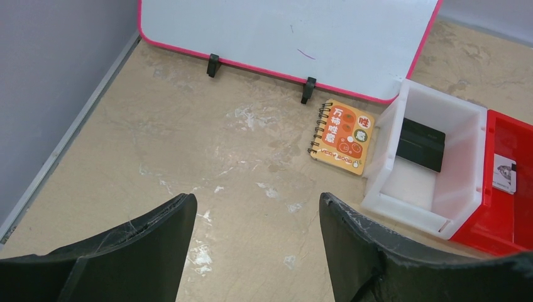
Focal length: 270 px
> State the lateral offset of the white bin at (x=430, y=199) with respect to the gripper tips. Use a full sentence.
The left-right offset of the white bin at (x=430, y=199) with respect to the end effector is 240 mm right.
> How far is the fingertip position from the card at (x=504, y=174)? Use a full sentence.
The distance separating the card at (x=504, y=174) from the fingertips is 447 mm.
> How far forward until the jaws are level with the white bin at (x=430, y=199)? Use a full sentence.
Along the tool axis, the white bin at (x=430, y=199) sits beyond the tool tip by 131 mm.
